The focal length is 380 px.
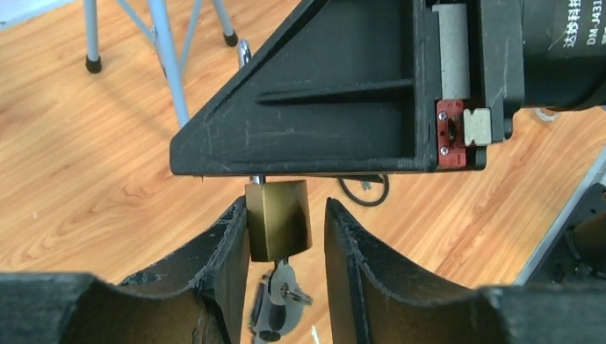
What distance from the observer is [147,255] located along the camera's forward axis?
39.3 centimetres

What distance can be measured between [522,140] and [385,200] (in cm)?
23.1

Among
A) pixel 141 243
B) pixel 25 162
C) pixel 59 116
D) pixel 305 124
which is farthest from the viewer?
pixel 59 116

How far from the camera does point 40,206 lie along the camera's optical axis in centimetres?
40.4

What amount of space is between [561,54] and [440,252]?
0.36m

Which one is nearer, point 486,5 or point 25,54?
point 486,5

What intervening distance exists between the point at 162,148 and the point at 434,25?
41.1 cm

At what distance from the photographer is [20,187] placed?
412 millimetres

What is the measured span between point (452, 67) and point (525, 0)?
0.088ft

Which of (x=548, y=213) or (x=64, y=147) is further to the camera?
(x=548, y=213)

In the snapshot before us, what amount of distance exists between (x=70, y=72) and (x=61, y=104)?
0.06 m

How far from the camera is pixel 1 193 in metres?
0.41

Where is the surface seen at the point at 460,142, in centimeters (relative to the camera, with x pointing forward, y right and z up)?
(10.4, 4.3, 0.8)

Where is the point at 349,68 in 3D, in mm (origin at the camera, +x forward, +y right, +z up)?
(114, 14, 31)

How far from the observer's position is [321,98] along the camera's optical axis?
11.3 cm

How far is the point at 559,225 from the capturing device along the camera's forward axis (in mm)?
469

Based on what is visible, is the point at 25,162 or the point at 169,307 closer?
the point at 169,307

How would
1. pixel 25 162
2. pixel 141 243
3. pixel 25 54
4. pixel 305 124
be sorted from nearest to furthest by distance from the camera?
pixel 305 124 → pixel 141 243 → pixel 25 162 → pixel 25 54

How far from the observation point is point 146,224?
0.41 m

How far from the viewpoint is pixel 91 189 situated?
0.42 m

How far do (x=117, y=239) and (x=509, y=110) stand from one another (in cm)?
40.0

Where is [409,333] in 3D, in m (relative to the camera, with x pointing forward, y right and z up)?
(0.051, 0.014, -0.021)

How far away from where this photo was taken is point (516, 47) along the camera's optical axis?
0.10 metres
